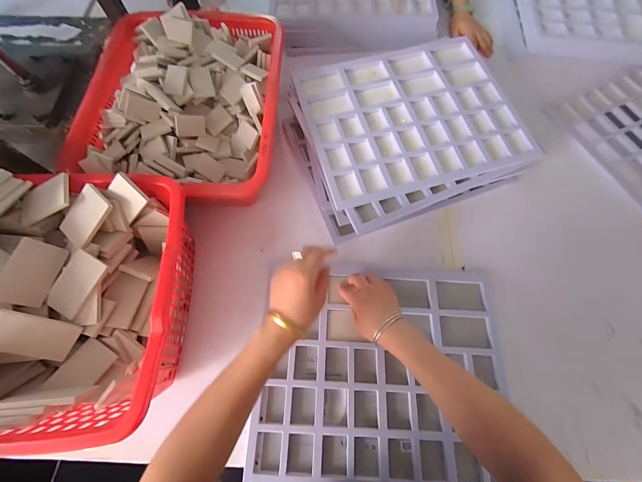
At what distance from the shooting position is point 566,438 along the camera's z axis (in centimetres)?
46.4

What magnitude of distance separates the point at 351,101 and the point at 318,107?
0.07m

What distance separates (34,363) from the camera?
403mm

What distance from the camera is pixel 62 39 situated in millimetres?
655

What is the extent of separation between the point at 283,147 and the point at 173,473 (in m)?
0.59

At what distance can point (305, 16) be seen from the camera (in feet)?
2.30

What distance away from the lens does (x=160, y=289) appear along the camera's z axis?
0.36 meters

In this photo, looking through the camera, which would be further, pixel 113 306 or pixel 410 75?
pixel 410 75

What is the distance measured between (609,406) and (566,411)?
0.217 ft

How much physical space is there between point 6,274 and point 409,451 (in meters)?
0.64

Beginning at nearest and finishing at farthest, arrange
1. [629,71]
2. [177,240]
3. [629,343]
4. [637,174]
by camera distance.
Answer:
[177,240] → [629,343] → [637,174] → [629,71]

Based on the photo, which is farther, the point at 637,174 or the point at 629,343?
the point at 637,174

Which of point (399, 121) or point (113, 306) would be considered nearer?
point (113, 306)

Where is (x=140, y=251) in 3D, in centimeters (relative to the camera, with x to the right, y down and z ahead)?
(-33.0, 2.0, 50.5)

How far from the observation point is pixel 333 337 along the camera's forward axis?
50.0cm

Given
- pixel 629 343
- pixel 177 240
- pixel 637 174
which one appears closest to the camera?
pixel 177 240

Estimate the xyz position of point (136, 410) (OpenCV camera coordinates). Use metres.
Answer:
(-0.212, 0.195, 0.318)

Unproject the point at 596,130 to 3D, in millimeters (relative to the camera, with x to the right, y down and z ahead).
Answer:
(657, -262, 658)

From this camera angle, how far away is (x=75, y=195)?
0.42 m

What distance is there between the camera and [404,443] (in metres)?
0.45

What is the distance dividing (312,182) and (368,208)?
0.15 metres

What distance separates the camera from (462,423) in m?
0.34

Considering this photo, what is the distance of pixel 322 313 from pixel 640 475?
53.9 centimetres
